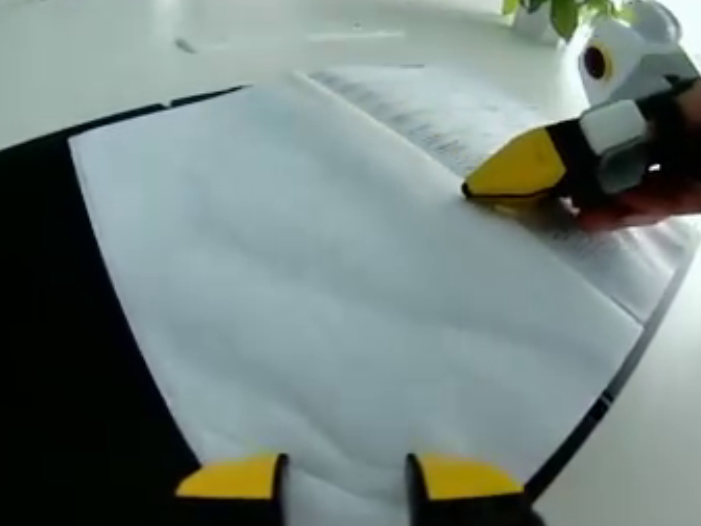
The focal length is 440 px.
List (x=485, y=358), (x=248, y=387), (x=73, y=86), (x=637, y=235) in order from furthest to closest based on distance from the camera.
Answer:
1. (x=73, y=86)
2. (x=637, y=235)
3. (x=485, y=358)
4. (x=248, y=387)

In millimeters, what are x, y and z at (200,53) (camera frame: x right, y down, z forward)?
(-146, -205, 377)

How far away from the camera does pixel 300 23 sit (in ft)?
1.66

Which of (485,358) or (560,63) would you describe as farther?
(560,63)

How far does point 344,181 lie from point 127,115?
16.9cm

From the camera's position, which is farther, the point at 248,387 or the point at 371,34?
the point at 371,34

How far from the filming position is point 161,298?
0.531ft

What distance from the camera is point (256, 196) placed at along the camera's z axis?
21.4 cm

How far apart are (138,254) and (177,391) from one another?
0.07 m

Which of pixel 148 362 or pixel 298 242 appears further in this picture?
pixel 298 242

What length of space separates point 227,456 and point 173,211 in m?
0.12

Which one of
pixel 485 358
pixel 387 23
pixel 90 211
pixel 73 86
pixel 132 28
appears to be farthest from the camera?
pixel 387 23

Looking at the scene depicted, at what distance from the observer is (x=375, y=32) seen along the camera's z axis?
0.52 meters

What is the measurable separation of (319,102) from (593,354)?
0.23 m

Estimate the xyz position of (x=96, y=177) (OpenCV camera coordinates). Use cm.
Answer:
(-14.1, -4.7, 21.1)

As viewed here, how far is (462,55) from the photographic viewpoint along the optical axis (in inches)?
20.24

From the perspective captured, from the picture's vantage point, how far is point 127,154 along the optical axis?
9.05 inches

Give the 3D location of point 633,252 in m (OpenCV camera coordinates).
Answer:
(0.171, -0.005, 0.226)

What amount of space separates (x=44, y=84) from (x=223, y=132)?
21.6 centimetres

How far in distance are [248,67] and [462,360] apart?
1.045 ft

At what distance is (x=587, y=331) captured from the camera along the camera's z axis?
17.6 cm

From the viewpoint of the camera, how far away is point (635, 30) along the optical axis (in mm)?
200

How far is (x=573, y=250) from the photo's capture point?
0.21 m
